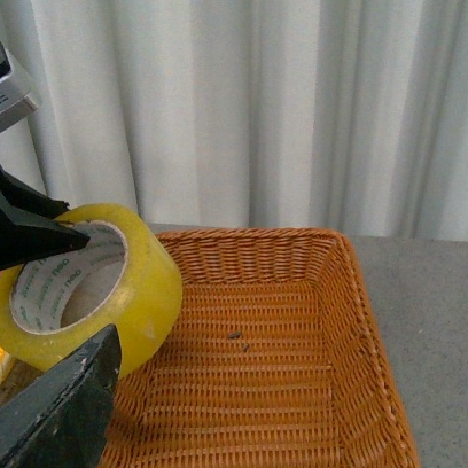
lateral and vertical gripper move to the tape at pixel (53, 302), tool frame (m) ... left by 0.157 and down by 0.134
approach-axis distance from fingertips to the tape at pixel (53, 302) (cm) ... 17.9
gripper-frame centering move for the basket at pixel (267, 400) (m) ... left by 0.004 and down by 0.261
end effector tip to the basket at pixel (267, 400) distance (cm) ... 32.9
